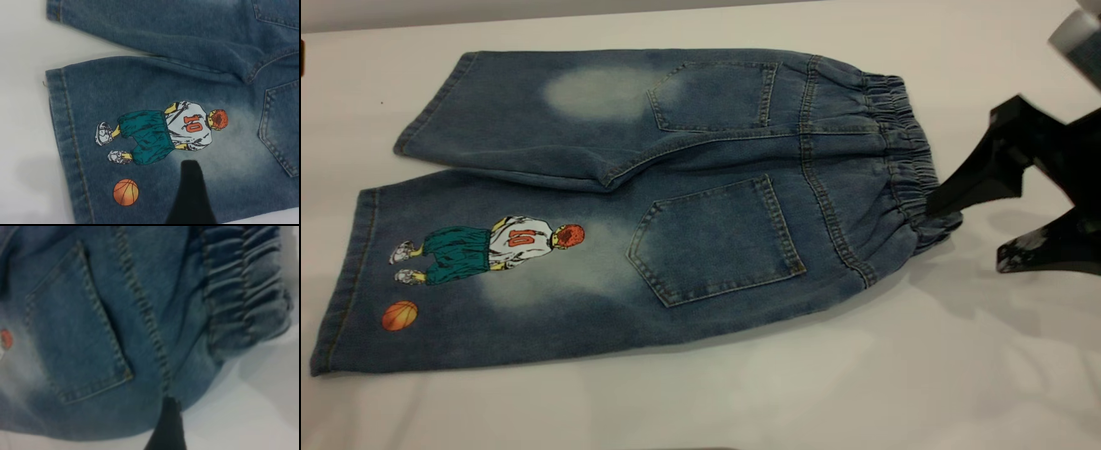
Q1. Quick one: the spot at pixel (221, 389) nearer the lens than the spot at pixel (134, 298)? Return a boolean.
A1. True

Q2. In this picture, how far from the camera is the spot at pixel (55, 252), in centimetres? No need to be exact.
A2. 26 centimetres

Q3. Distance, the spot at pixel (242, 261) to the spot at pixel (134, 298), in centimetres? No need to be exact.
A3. 8 centimetres

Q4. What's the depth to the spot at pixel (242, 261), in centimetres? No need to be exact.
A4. 16 centimetres

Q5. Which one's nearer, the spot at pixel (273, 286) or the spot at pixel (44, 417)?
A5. The spot at pixel (273, 286)

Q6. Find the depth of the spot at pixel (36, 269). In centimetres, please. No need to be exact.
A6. 29 centimetres

